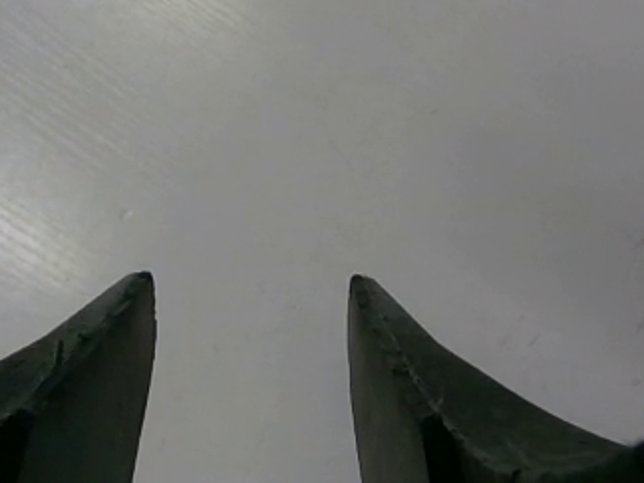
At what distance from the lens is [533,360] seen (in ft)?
1.20

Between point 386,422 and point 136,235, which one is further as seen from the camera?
point 136,235

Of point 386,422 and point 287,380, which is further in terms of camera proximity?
point 287,380

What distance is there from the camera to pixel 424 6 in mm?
345

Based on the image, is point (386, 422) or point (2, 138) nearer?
point (386, 422)

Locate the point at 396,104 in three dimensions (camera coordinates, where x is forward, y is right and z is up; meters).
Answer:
(0.350, 0.033, 0.062)

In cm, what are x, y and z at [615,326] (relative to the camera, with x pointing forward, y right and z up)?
(36.5, 13.3, -3.8)

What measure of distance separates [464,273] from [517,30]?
0.11m

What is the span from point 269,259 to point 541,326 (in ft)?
0.42

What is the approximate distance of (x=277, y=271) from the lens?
35.8 centimetres

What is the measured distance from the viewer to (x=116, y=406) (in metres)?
0.11

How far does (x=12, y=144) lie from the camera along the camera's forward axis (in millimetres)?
347

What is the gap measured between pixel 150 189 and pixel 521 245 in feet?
0.56

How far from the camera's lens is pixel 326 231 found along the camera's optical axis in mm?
356

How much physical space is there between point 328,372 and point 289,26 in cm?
15.8

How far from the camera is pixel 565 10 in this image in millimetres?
347

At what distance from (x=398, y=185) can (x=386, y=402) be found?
0.862 feet

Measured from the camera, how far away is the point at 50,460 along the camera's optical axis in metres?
0.08

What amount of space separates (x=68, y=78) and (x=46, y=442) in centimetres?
29.2

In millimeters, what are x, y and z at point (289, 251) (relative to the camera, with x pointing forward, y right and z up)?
(357, -15, -4)

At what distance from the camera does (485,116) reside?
13.84 inches
